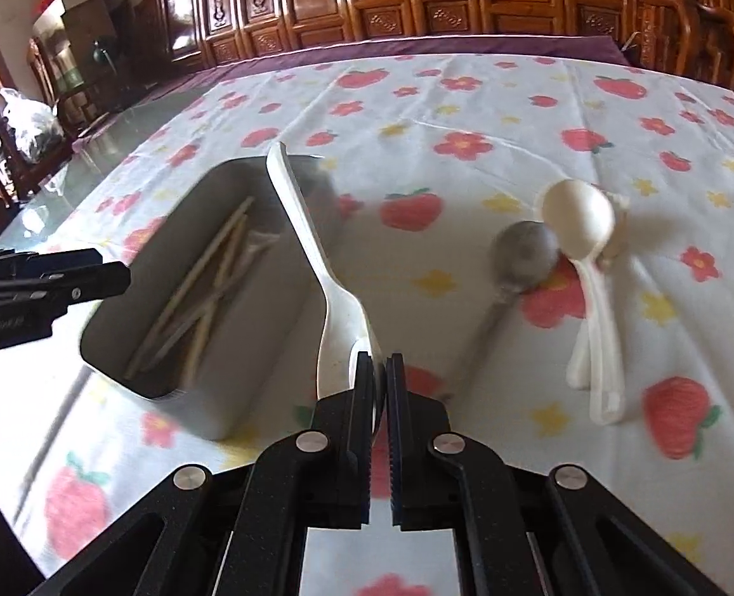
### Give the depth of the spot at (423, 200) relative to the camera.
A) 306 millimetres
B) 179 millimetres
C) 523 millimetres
A

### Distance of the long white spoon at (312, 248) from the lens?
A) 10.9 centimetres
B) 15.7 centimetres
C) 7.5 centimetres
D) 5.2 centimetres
B

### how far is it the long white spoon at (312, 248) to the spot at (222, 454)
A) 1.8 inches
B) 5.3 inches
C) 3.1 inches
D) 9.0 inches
B

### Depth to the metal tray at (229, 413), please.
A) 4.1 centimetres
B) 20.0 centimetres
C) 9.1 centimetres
B

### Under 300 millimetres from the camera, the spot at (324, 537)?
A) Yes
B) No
A

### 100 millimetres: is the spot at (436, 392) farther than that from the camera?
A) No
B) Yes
B

